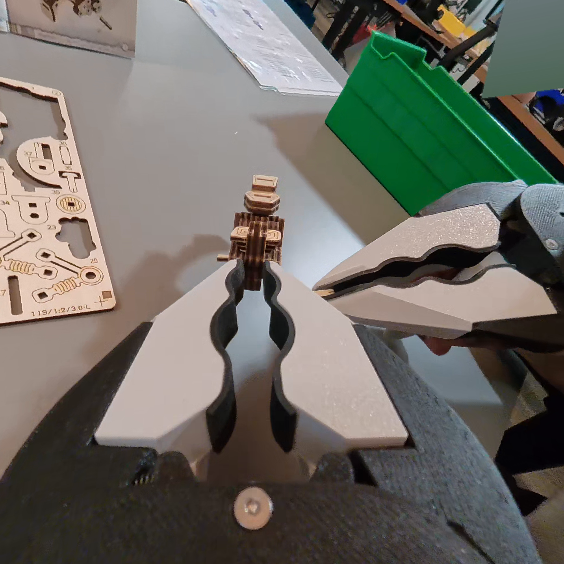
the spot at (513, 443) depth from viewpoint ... 36 centimeters
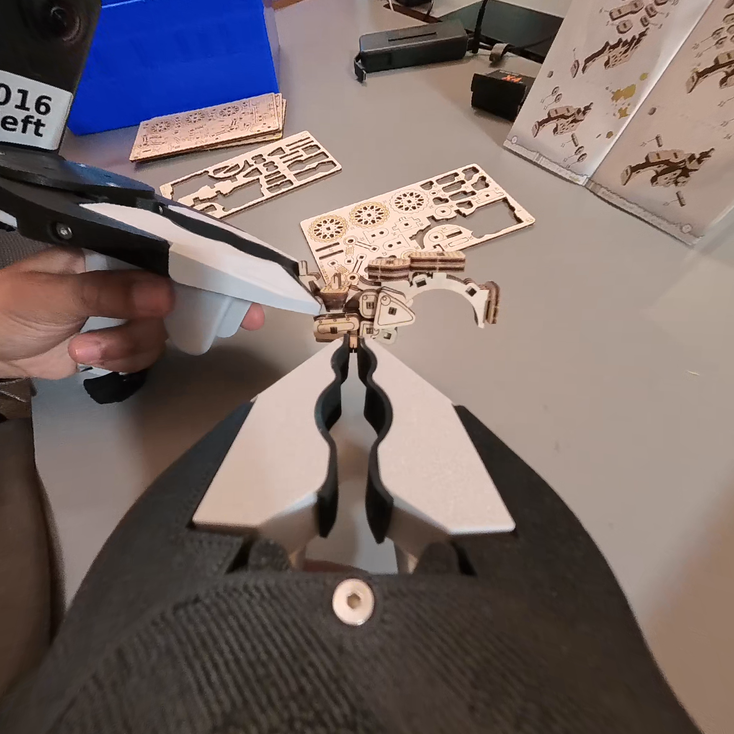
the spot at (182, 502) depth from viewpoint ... 7 centimeters
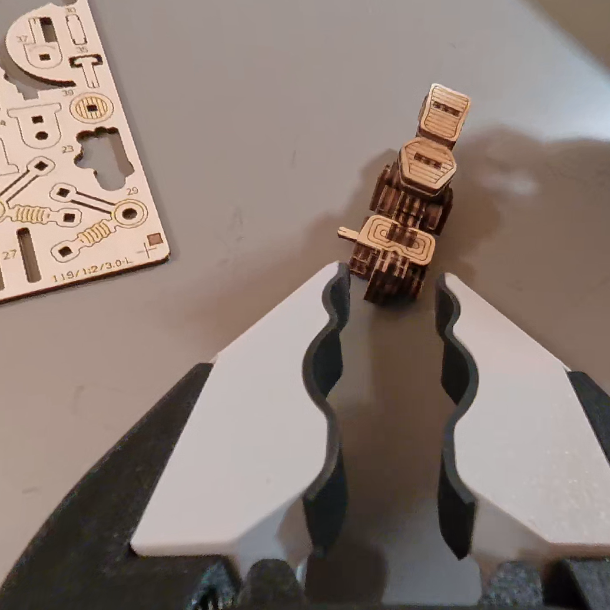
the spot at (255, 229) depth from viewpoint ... 18 centimeters
